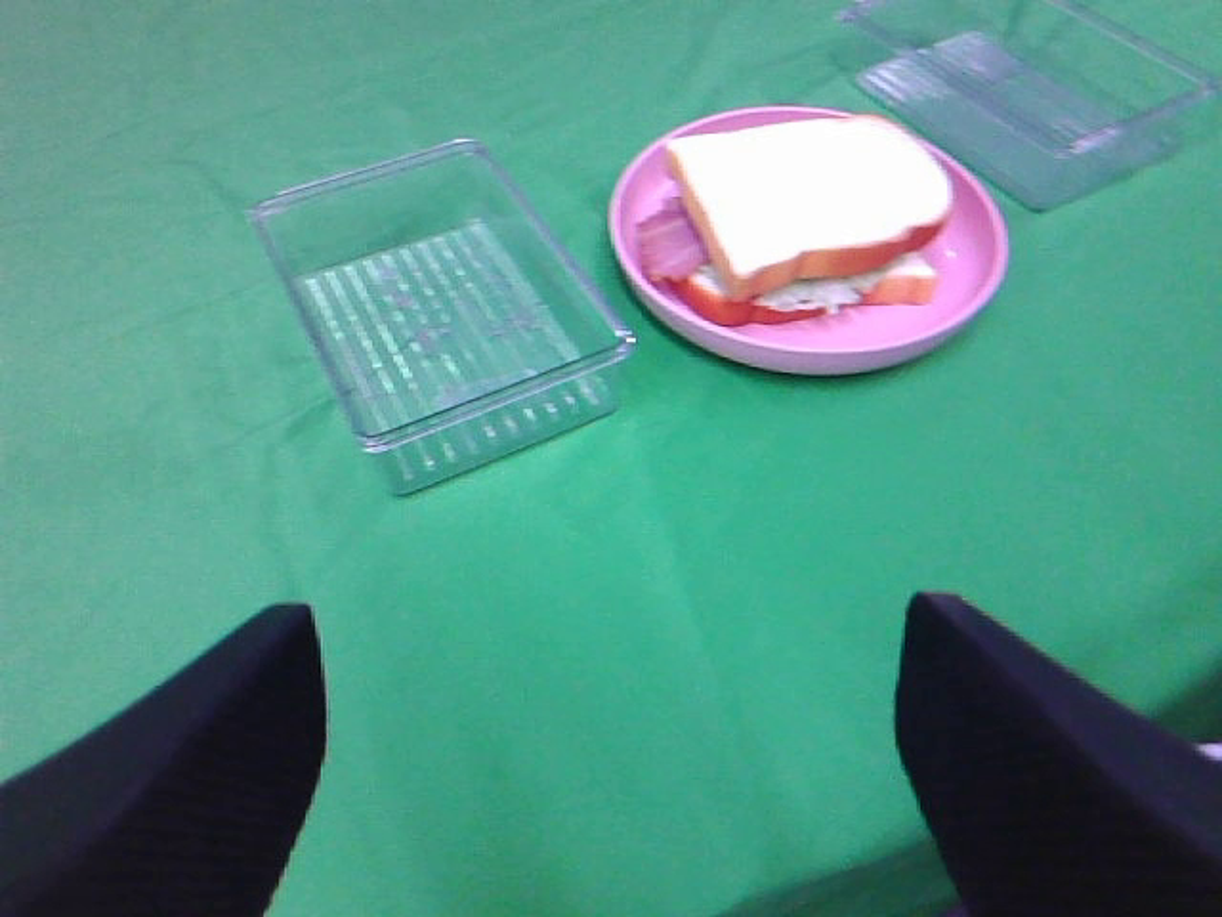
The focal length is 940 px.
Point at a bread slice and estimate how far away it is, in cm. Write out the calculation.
Location: (791, 201)
Opposite edges: (694, 222), (940, 167)
Apparent span = √((940 - 694)² + (222 - 167)²) = 252 px
Physical span ≈ 13.8 cm
Depth = focal length · physical span / apparent span = 940 · 13.8 / 252 = 51.5 cm
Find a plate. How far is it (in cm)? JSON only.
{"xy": [863, 339], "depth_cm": 49.1}
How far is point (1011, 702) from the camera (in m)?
0.092
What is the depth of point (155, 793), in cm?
7.9
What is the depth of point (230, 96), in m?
0.665
